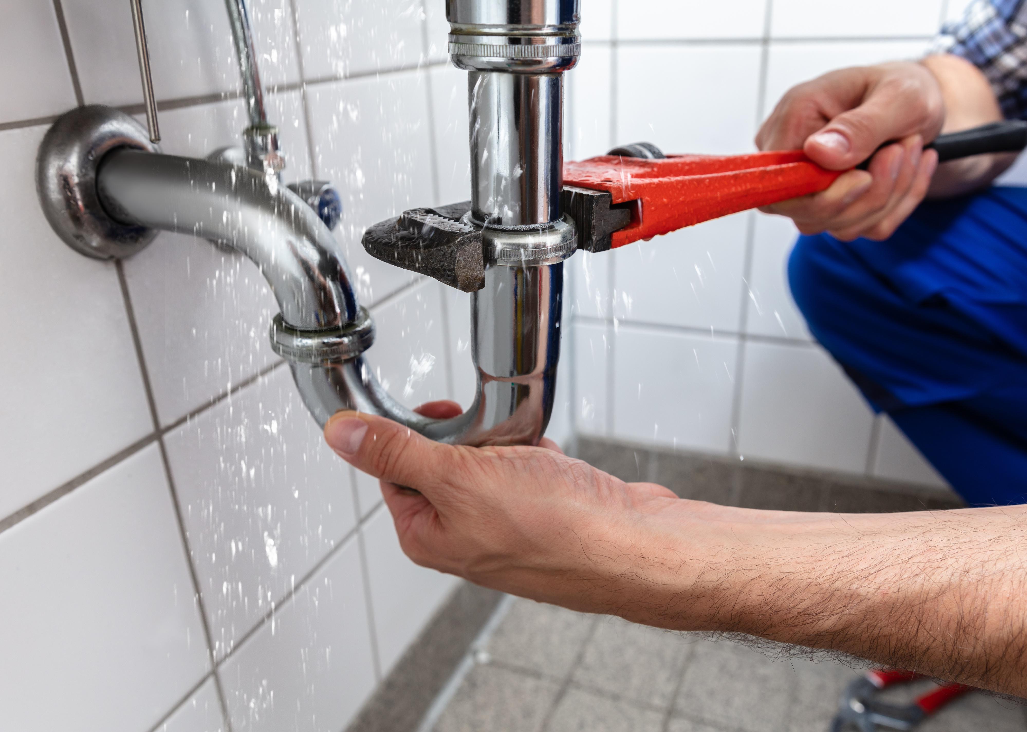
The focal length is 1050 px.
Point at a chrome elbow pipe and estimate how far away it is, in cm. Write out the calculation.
Position in the image: (238, 227)
Edges: (109, 153), (355, 297)
Span in the image = √((355 − 109)² + (297 − 153)²) = 285 px
Actual span ≈ 11.6 cm
Distance from the camera = focal length × actual span ÷ span in the image = 1050 × 11.6 ÷ 285 = 42.7 cm
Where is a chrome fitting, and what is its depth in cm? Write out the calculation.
Position in the image: (79, 181)
Edges: (81, 107), (93, 257)
Span in the image = √((93 − 81)² + (257 − 107)²) = 150 px
Actual span ≈ 6.1 cm
Distance from the camera = focal length × actual span ÷ span in the image = 1050 × 6.1 ÷ 150 = 42.7 cm
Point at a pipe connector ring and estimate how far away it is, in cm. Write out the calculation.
Position in the image: (528, 242)
Edges: (482, 244), (576, 241)
Span in the image = √((576 − 482)² + (244 − 241)²) = 94 px
Actual span ≈ 3.7 cm
Distance from the camera = focal length × actual span ÷ span in the image = 1050 × 3.7 ÷ 94 = 41.3 cm
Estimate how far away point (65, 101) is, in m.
0.42
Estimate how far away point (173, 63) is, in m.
0.47
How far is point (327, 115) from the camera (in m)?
0.58
